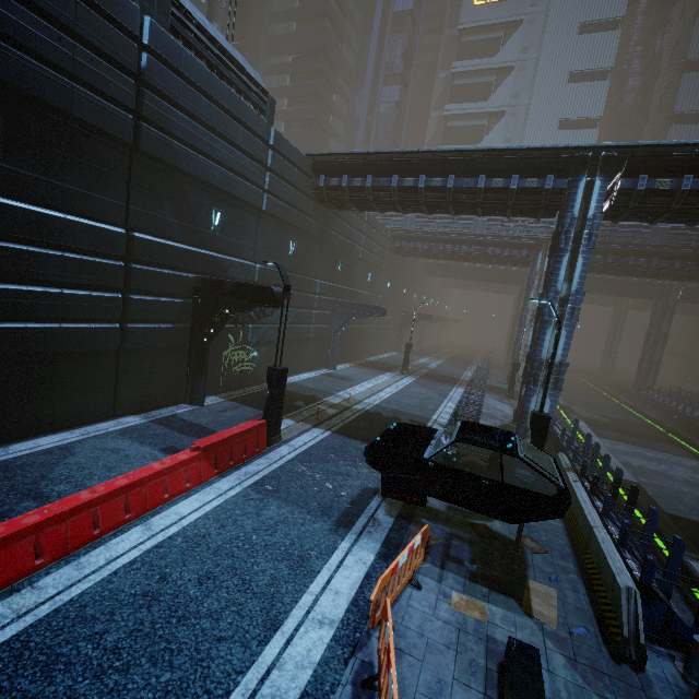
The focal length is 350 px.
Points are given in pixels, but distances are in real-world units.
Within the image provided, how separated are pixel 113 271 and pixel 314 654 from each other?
10.7 m

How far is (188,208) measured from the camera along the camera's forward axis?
1242 centimetres

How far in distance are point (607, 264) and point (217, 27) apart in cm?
3711

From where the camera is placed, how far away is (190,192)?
12.4m

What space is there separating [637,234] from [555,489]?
27022 millimetres

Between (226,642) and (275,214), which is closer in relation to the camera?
(226,642)

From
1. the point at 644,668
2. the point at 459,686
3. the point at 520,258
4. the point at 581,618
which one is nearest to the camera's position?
the point at 459,686

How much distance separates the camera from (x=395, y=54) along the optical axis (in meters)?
50.9

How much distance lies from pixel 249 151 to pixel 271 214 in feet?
9.05

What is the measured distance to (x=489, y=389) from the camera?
2639cm

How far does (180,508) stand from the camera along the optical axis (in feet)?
24.2

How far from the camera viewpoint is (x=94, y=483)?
307 inches

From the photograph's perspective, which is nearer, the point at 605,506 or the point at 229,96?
the point at 605,506

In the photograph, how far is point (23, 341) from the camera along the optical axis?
8617 millimetres

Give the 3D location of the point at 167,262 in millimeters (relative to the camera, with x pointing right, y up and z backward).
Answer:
(-6158, 2940, -11836)

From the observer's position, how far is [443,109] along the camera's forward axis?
5647cm

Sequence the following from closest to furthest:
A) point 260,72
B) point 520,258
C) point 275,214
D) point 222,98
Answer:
point 222,98
point 275,214
point 520,258
point 260,72

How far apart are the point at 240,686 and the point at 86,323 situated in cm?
967

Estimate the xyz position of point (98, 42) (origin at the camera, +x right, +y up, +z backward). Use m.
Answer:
(-6.38, 7.82, -8.89)

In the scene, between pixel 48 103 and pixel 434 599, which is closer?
pixel 434 599

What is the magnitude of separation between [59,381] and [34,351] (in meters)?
1.20

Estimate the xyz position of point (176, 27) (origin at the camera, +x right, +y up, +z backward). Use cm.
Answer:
(-548, 1019, -1107)

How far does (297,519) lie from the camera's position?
759cm
